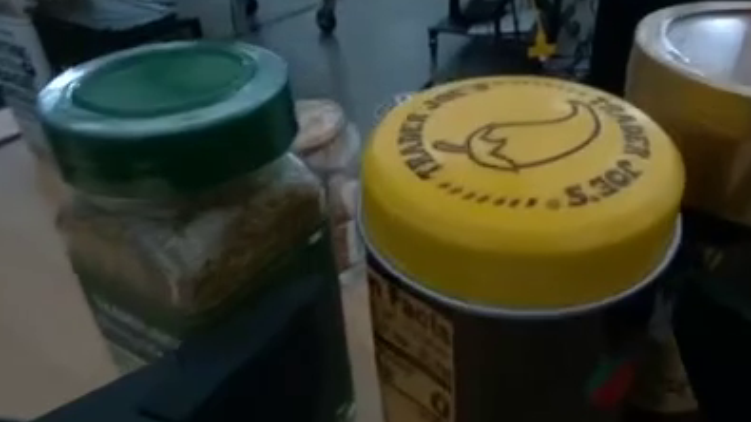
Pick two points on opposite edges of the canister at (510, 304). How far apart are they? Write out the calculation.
Real size ≈ 3.9 cm
Edges: (371, 304), (649, 304)
Size in pixels = 649 - 371 = 278 px
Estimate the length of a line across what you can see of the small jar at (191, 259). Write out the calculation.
Real size ≈ 5.0 cm
Edges: (80, 279), (327, 236)
Size in pixels = √((327 - 80)² + (279 - 236)²) = 251 px
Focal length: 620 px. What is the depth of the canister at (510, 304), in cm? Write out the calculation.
Depth = focal length · real size / size in pixels = 620 · 3.9 / 278 = 8.7 cm
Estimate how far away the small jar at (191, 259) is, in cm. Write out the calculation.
Depth = focal length · real size / size in pixels = 620 · 5.0 / 251 = 12.4 cm
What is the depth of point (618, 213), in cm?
7.6
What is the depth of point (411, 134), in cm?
8.7
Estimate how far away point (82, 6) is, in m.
0.23
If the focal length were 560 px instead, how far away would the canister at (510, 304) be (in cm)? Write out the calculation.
Depth = focal length · real size / size in pixels = 560 · 3.9 / 278 = 7.9 cm
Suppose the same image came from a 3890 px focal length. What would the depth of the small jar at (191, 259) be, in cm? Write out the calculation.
Depth = focal length · real size / size in pixels = 3890 · 5.0 / 251 = 77.5 cm
